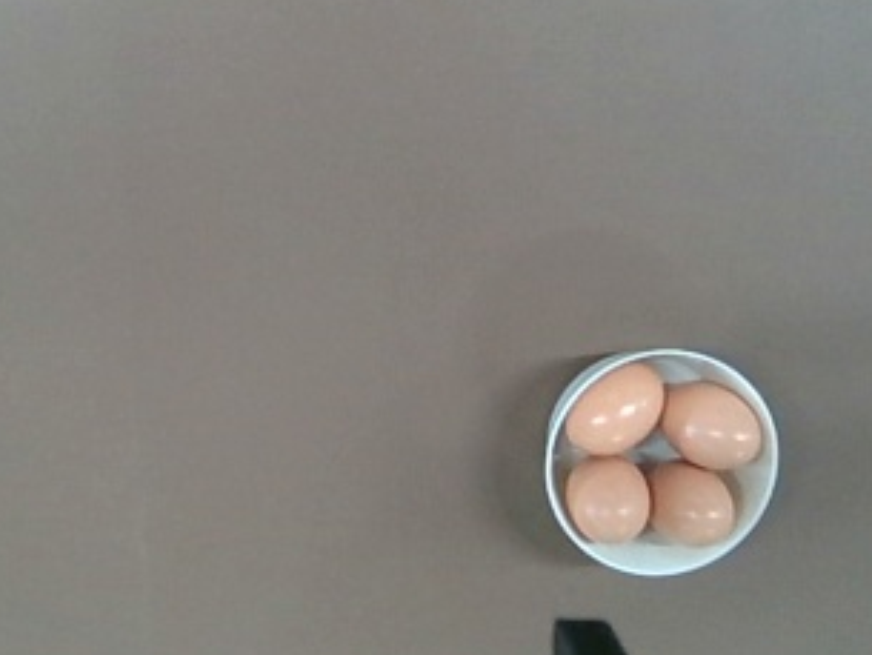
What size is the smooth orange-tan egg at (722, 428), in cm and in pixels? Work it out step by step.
True size ≈ 4.8 cm
Edges: (665, 414), (759, 438)
Size in pixels = √((759 - 665)² + (438 - 414)²) = 97 px
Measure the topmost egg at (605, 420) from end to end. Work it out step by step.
True size ≈ 5.5 cm
Edges: (575, 445), (660, 377)
Size in pixels = √((660 - 575)² + (445 - 377)²) = 109 px
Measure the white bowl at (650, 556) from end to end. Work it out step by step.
True size ≈ 12.1 cm
Edges: (544, 463), (776, 463)
Size in pixels = 776 - 544 = 232 px
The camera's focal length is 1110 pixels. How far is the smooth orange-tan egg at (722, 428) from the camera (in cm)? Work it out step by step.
Distance from the camera = focal length · true size / size in pixels = 1110 · 4.8 / 97 = 54.9 cm
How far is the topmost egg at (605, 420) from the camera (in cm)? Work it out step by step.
Distance from the camera = focal length · true size / size in pixels = 1110 · 5.5 / 109 = 56.0 cm
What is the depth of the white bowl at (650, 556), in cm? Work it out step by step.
Distance from the camera = focal length · true size / size in pixels = 1110 · 12.1 / 232 = 57.9 cm
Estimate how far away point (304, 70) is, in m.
0.574
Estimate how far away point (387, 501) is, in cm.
60.8
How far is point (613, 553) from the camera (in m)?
0.580
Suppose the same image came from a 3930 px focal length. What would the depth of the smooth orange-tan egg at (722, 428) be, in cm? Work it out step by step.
Distance from the camera = focal length · true size / size in pixels = 3930 · 4.8 / 97 = 194.5 cm
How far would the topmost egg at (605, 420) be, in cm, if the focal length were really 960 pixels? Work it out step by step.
Distance from the camera = focal length · true size / size in pixels = 960 · 5.5 / 109 = 48.4 cm
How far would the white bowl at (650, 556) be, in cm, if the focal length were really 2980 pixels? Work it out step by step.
Distance from the camera = focal length · true size / size in pixels = 2980 · 12.1 / 232 = 155.4 cm
